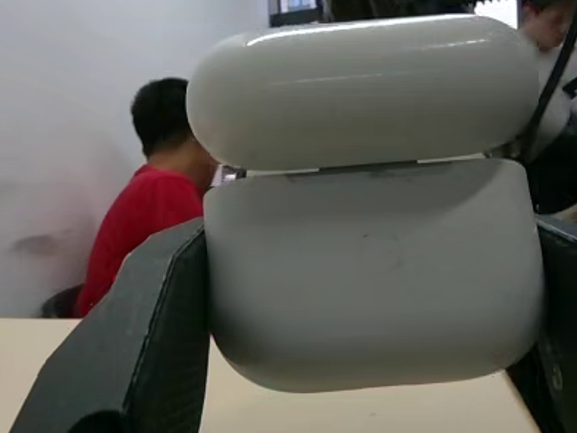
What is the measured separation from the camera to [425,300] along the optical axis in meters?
0.084

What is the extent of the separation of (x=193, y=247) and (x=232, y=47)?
3.0 cm

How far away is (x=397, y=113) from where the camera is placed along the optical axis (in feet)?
0.265

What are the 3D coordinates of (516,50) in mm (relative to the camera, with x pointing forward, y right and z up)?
(80, 32, 24)

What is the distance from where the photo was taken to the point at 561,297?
0.084m

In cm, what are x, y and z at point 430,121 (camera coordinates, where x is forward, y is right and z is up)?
(8.1, 2.0, 1.4)

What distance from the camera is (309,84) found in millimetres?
80

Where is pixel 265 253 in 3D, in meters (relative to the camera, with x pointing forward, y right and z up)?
(0.088, -0.004, -0.005)

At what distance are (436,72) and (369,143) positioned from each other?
14 millimetres

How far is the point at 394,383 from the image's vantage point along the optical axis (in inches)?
3.55

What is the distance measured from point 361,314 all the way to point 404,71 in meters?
0.035

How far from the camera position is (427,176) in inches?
3.48

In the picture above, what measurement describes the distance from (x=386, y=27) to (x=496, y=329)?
0.046m

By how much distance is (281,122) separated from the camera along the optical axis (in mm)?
82

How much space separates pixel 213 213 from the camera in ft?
0.304

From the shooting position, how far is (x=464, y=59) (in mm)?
79
